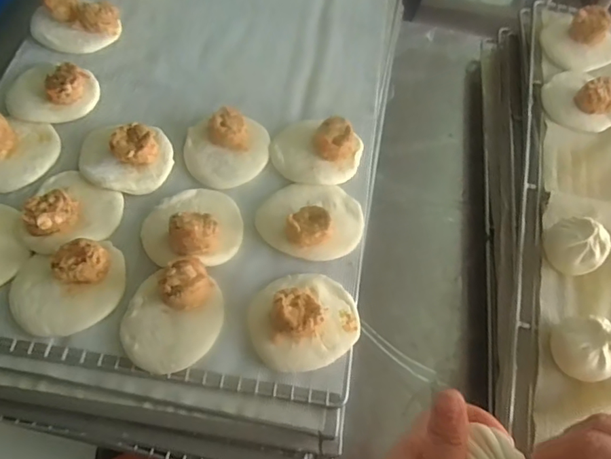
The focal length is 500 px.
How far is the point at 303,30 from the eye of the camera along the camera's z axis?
0.589 meters

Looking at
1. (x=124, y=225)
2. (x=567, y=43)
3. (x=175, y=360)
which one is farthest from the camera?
(x=567, y=43)

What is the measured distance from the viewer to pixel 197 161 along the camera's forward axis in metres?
0.479

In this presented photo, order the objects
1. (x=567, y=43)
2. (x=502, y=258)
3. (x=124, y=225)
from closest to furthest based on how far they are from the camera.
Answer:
1. (x=124, y=225)
2. (x=502, y=258)
3. (x=567, y=43)

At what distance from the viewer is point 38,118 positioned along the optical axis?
48.0 centimetres

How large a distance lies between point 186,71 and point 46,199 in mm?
211

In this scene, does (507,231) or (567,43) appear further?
(567,43)

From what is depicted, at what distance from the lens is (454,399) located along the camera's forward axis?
26.8 centimetres

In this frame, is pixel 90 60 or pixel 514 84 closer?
pixel 90 60

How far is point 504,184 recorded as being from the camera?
0.548m

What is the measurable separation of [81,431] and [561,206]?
471 millimetres

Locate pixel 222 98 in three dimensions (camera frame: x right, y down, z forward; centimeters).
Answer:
(-8.8, -13.8, 52.3)

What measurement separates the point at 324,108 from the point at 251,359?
0.898ft

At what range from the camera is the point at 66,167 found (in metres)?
0.464

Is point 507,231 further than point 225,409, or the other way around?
point 507,231

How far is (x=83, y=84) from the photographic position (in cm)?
49.5

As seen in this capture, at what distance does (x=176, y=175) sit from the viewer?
0.474 meters

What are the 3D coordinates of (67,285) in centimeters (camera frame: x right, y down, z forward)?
(-19.4, 4.6, 40.4)

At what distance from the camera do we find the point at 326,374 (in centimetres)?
39.7

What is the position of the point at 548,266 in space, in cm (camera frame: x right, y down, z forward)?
(22.2, 3.4, 45.2)

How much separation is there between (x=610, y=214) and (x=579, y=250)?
3.34 inches

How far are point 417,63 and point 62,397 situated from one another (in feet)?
1.877

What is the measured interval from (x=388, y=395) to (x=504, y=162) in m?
0.287
